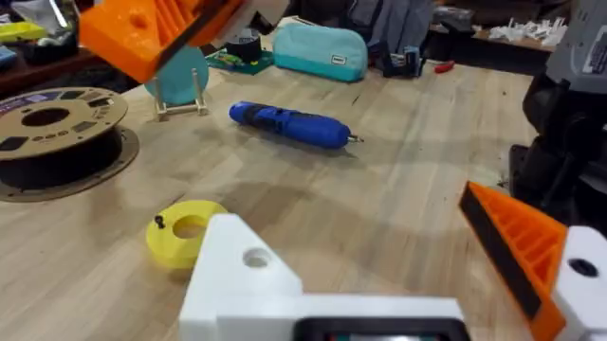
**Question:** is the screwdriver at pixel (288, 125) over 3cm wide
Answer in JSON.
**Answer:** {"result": true}

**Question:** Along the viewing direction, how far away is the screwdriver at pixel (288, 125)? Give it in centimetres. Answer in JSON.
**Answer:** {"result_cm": 53.1}

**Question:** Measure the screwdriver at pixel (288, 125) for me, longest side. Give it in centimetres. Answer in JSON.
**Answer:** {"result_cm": 21.3}

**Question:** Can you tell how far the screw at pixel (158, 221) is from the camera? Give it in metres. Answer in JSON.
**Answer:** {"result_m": 0.364}

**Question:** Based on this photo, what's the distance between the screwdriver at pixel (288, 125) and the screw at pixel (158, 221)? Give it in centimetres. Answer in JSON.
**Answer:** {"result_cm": 24.6}

